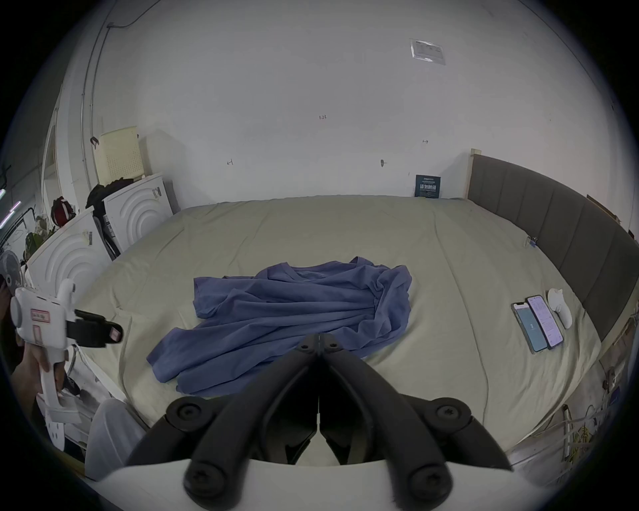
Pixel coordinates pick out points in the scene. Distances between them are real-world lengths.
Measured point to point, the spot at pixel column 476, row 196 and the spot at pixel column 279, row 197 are 123.0 centimeters apart.
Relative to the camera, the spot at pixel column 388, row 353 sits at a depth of 27.2 centimeters.
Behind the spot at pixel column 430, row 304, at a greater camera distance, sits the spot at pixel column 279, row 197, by 84.4 centimeters.
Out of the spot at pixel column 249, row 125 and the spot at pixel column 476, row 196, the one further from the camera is the spot at pixel column 249, row 125.
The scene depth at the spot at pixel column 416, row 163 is 96.7 centimeters.
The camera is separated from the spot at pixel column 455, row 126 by 78.0 centimeters.
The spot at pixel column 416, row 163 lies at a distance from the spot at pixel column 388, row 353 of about 110.8 centimeters.
